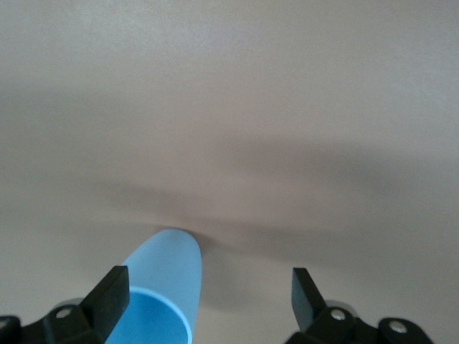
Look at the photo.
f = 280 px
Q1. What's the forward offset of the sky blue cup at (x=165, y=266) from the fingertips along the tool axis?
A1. Approx. 1.7 inches.

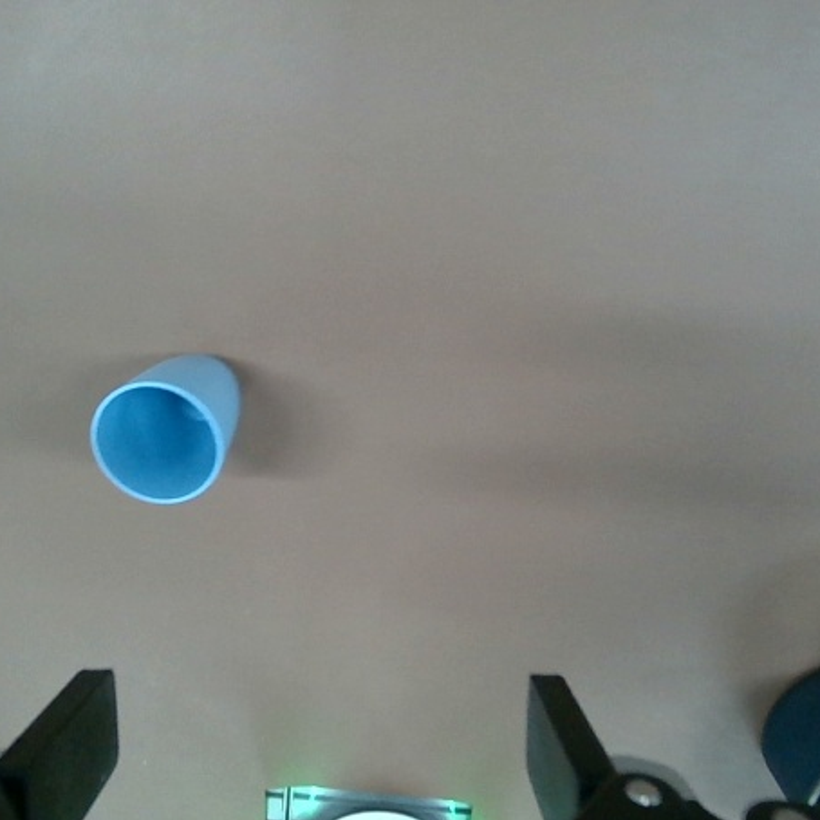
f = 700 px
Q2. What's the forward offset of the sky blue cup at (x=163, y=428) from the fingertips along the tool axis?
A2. Approx. 12.7 inches.

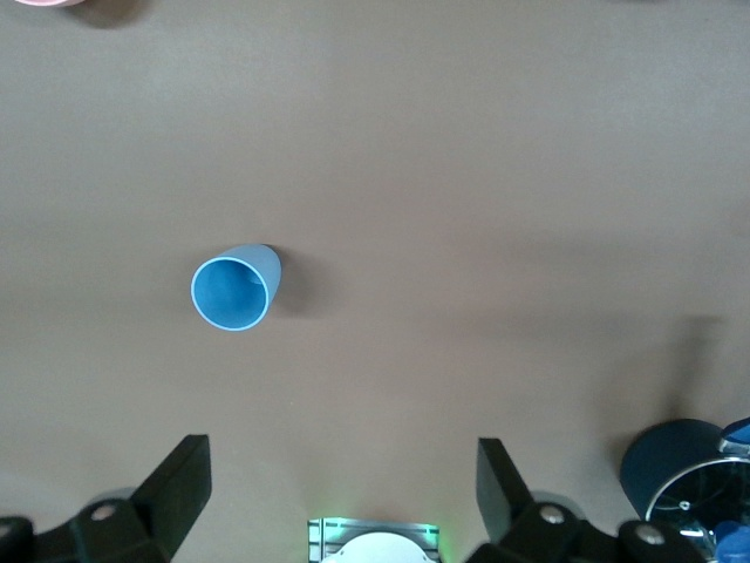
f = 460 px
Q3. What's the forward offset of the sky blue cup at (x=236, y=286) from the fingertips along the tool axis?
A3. Approx. 14.3 inches.

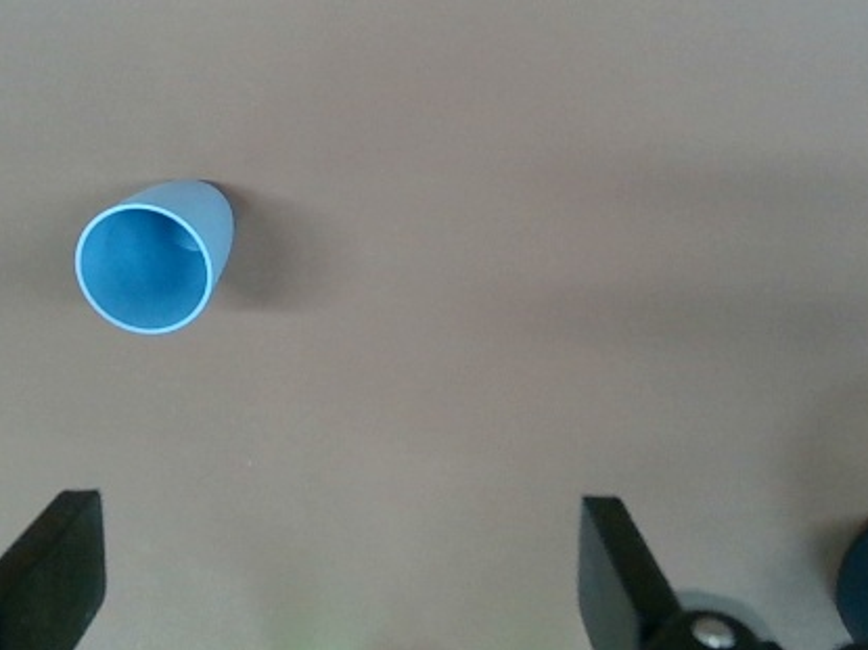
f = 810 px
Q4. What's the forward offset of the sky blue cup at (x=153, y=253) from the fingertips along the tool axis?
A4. Approx. 14.5 inches.

